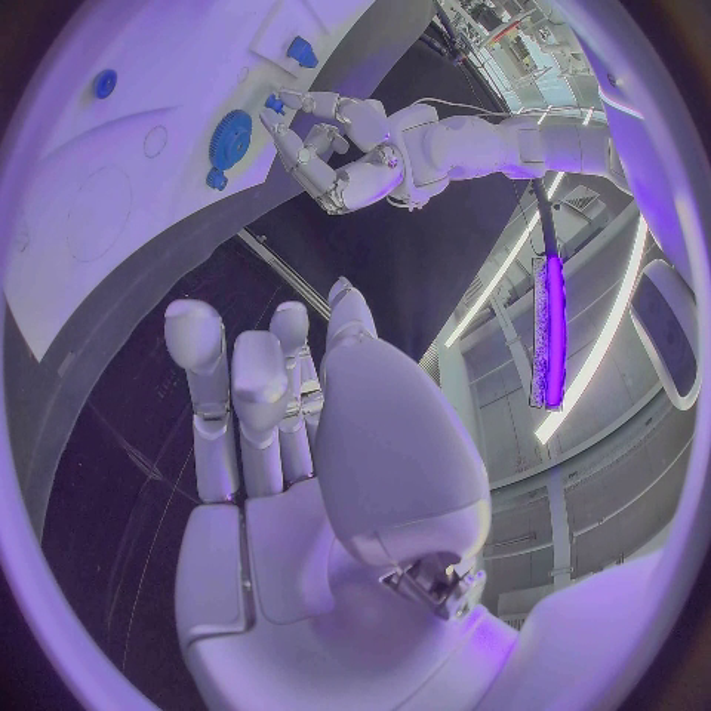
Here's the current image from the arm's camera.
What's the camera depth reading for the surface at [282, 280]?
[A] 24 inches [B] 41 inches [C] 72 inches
B
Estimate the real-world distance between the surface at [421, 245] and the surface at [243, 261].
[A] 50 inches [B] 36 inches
B
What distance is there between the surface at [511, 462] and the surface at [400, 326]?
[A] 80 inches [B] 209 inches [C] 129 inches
A
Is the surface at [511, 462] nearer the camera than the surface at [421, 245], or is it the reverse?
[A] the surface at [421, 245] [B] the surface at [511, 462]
A
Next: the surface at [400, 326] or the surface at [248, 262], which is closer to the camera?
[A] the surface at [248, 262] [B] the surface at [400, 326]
A
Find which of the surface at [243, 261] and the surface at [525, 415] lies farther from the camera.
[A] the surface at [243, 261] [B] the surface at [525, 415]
B
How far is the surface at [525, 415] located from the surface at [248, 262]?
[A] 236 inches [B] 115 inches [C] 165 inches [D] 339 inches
B
